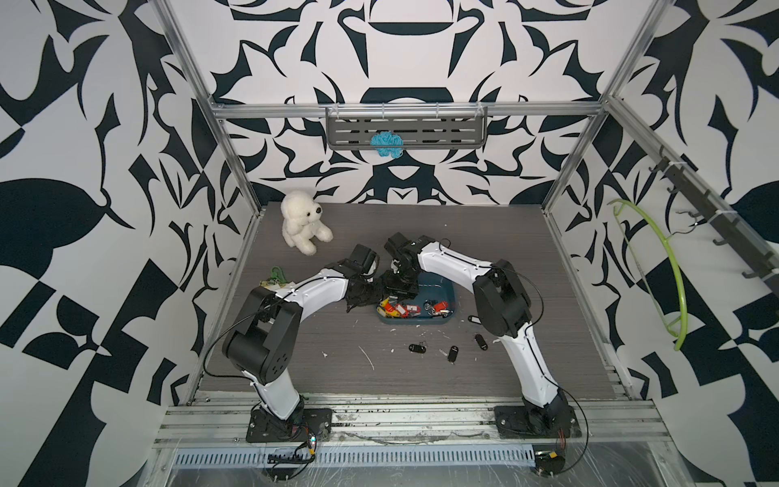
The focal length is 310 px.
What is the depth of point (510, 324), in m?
0.59
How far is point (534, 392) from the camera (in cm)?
64.0
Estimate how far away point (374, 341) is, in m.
0.89
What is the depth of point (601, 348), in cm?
90.2
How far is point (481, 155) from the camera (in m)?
1.10
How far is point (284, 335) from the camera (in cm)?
47.0
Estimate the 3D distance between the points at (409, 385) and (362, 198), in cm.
71.2
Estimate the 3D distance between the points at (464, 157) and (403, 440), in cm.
88.9
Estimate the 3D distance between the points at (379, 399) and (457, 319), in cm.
31.5
